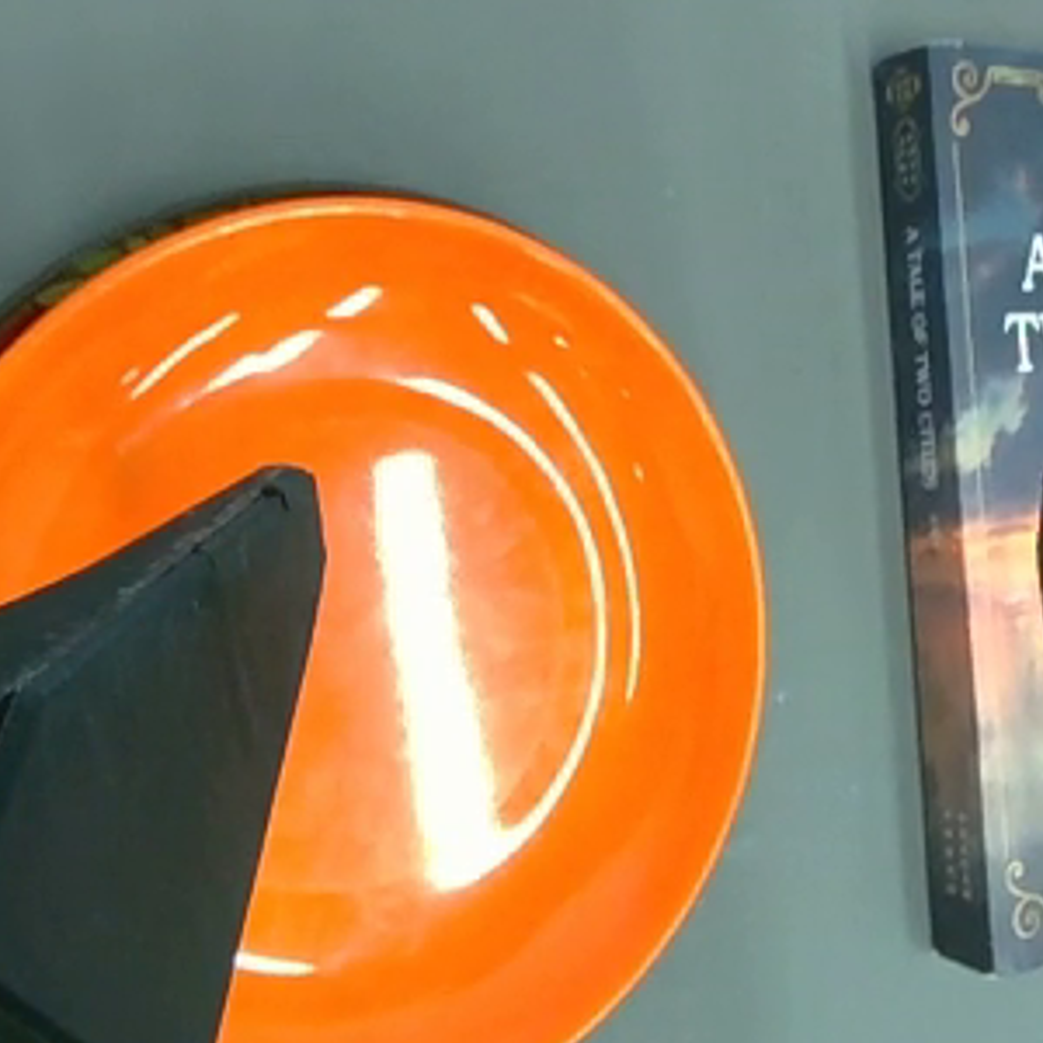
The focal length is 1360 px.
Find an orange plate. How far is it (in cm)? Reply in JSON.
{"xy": [533, 672], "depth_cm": 25.8}
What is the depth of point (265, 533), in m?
0.131
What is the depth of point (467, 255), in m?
0.240
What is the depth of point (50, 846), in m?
0.087
